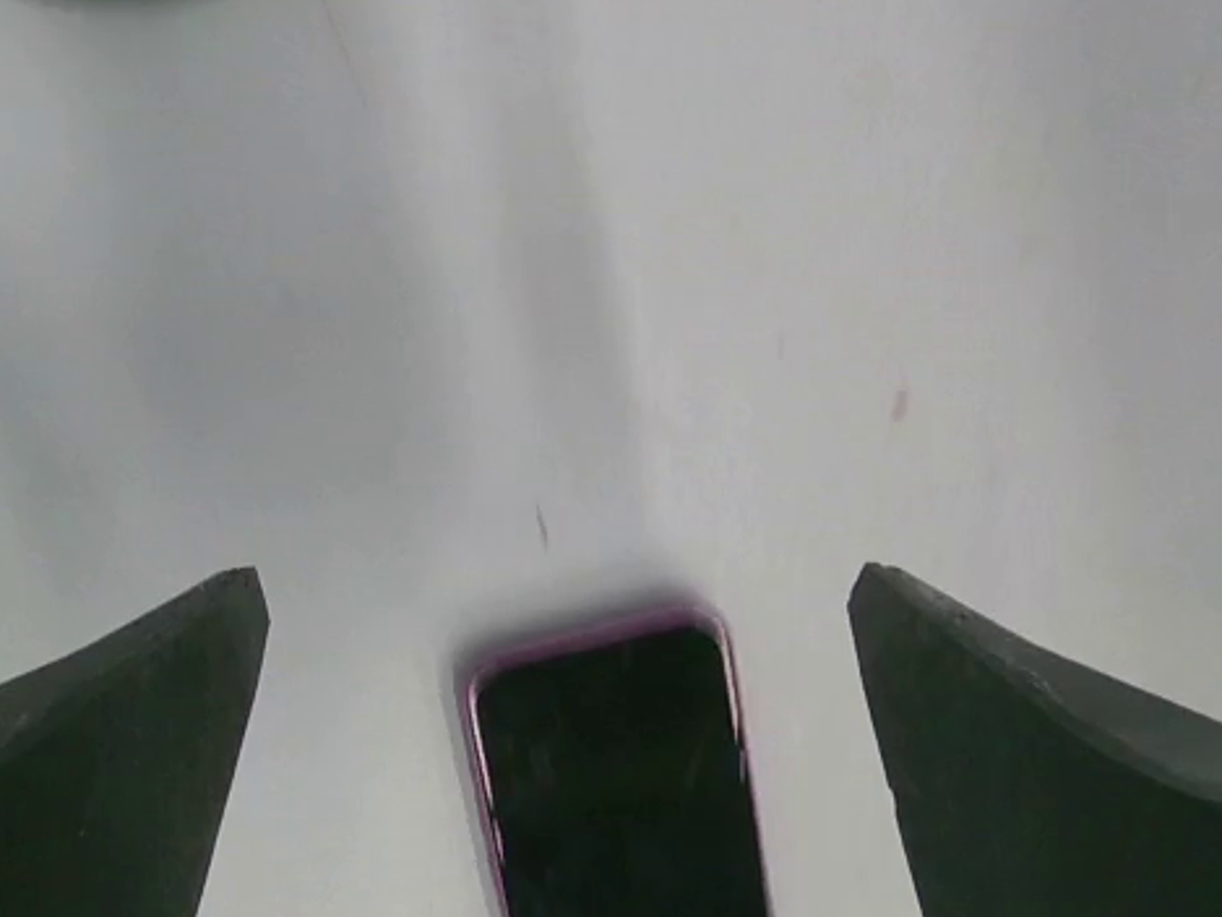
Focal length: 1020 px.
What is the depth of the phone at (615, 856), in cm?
27.7
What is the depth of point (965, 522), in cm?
29.0
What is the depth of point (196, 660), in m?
0.125
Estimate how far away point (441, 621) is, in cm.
25.7
